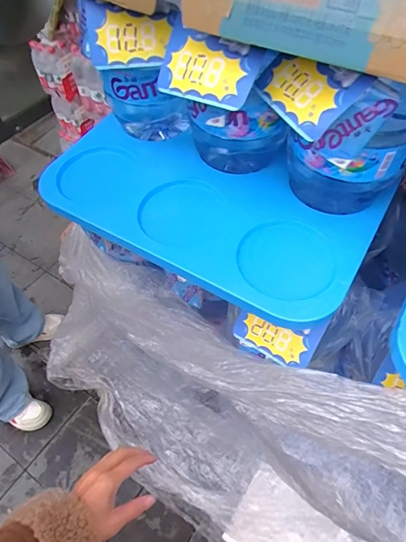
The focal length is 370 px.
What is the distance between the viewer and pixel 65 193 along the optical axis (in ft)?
2.309

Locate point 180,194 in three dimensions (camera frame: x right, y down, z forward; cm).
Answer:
(-4.3, -14.4, 70.0)

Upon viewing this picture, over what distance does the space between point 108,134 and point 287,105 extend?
399 mm

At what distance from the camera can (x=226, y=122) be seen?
57.0cm

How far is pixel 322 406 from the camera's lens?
0.530 m

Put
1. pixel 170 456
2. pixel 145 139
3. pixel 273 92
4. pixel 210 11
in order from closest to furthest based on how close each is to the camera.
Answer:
pixel 210 11 → pixel 273 92 → pixel 145 139 → pixel 170 456

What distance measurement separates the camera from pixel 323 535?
1.002 m

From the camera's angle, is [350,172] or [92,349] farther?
[92,349]

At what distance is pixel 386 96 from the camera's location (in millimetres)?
429

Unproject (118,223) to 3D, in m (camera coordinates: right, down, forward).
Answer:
(-0.178, -0.100, 0.787)

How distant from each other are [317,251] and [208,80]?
12.13 inches

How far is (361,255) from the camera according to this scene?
0.579 m

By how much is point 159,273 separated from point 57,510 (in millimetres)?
598

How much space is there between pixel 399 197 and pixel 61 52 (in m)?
1.339

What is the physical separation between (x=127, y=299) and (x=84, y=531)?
55.9 cm

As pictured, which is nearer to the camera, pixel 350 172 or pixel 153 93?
pixel 350 172

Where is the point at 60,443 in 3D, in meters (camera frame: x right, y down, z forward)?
(-0.463, 0.560, 1.206)

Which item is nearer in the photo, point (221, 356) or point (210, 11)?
point (210, 11)

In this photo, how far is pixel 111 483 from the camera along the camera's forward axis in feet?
1.483

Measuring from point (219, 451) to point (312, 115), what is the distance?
3.511 feet

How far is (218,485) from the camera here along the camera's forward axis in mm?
1155

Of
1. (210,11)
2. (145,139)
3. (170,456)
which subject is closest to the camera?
(210,11)

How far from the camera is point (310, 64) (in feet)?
1.530
